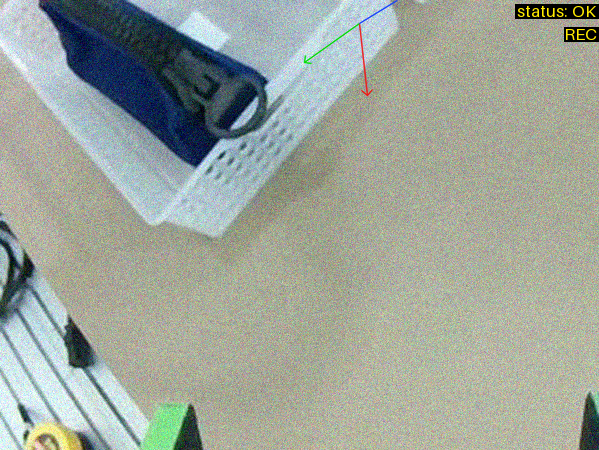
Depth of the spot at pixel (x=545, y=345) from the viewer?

around 374 mm

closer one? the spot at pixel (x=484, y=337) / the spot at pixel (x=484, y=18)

the spot at pixel (x=484, y=337)

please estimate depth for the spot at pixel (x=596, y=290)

around 370 mm

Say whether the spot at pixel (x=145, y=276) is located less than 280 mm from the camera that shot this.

no

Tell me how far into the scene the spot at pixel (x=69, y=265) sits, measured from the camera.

around 535 mm

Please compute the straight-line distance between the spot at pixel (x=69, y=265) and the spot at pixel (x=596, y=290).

around 381 mm

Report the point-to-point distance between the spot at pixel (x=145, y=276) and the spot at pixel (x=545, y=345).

around 277 mm

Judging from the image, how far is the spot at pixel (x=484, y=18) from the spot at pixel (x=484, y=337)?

around 211 mm

